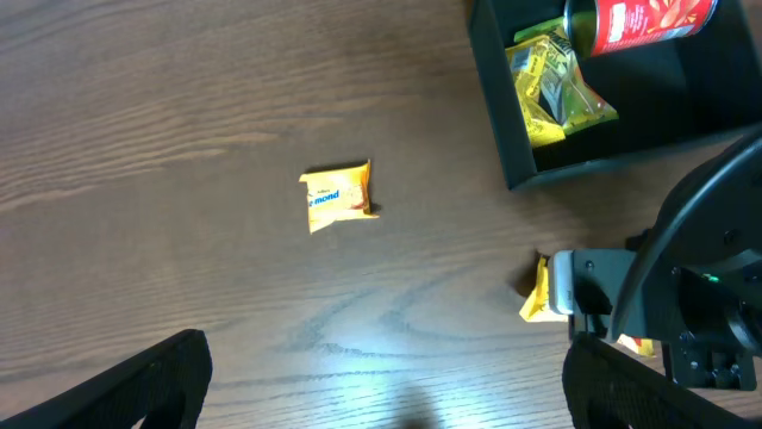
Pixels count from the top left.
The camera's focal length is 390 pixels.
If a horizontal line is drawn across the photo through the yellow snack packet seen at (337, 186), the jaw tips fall below it.
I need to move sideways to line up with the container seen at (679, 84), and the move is 29.5cm to the right.
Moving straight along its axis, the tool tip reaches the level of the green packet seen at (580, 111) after 29.5cm.
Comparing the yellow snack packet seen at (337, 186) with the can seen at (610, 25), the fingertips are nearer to the yellow snack packet.
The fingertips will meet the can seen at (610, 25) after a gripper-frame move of 19.7cm to the right, 7.3cm up and 30.2cm forward.
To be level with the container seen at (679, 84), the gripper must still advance 33.2cm.
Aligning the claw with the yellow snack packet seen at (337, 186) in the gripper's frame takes 4.6cm to the left and 7.2cm down.
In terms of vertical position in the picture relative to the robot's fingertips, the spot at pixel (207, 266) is further up.
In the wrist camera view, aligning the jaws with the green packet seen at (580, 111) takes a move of 18.3cm to the right and 0.1cm up.
